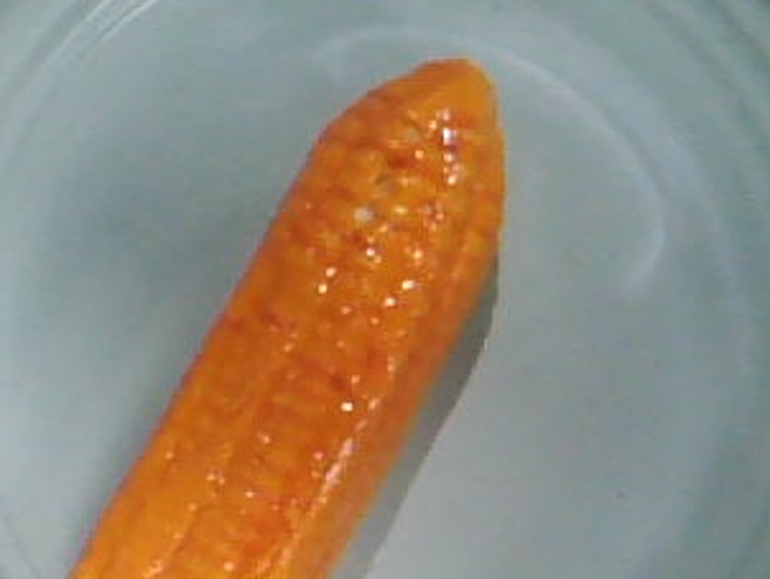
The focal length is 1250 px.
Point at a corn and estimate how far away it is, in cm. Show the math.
Position in the image: (279, 544)
Edge pixels: (185, 378), (381, 482)
Size in pixels = √((381 - 185)² + (482 - 378)²) = 222 px
True size ≈ 3.6 cm
Depth = focal length × true size / size in pixels = 1250 × 3.6 / 222 = 20.3 cm
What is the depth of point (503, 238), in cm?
22.8
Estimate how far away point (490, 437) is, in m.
0.228
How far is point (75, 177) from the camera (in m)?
0.241
